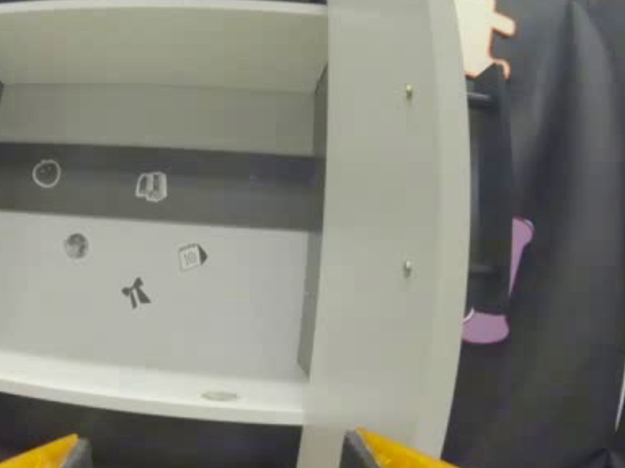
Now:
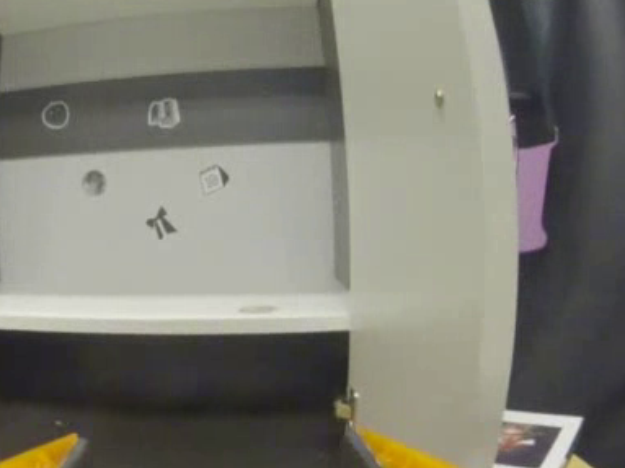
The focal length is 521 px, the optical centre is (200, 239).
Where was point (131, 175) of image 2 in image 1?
[112, 242]
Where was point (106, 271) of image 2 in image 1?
[77, 330]
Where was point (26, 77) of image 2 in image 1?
[23, 130]
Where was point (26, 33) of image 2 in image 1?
[29, 85]
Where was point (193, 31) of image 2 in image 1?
[191, 105]
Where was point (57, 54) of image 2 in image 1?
[56, 111]
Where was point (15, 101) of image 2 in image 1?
[9, 154]
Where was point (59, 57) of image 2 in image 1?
[57, 115]
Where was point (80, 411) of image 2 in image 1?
hidden
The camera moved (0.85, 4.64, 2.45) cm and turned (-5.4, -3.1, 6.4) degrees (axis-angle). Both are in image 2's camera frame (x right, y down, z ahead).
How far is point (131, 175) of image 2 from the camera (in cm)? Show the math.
Same point in image 1: (112, 242)
Lens distortion: too large to triangulate
Depth ≈ 73.0 cm
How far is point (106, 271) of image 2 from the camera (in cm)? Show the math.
Same point in image 1: (77, 330)
Lens distortion: too large to triangulate
Depth ≈ 74.4 cm
